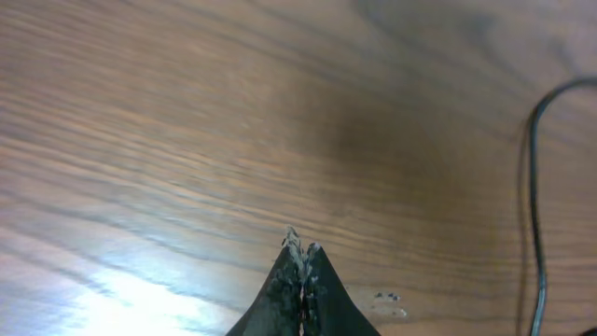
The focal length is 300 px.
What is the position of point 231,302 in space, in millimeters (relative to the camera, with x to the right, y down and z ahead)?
(-43, 93, 205)

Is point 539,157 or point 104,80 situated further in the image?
point 539,157

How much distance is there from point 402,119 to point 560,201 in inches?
5.79

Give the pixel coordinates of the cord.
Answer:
(534, 187)

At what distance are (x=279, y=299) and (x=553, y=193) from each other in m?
0.276

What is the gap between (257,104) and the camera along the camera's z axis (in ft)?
0.710

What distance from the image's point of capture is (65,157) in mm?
198

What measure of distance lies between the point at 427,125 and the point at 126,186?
0.726 feet

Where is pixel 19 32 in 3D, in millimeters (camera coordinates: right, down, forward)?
(-184, -89, 200)

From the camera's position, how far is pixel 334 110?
223mm

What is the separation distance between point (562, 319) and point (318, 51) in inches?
11.05

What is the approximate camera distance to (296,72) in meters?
0.221

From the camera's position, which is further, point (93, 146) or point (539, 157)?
point (539, 157)

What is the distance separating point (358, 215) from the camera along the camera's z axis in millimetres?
220

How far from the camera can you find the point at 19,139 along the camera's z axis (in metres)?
0.195

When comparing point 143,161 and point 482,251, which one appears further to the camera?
point 482,251

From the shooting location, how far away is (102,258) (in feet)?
0.645

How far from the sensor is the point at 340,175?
0.723 ft
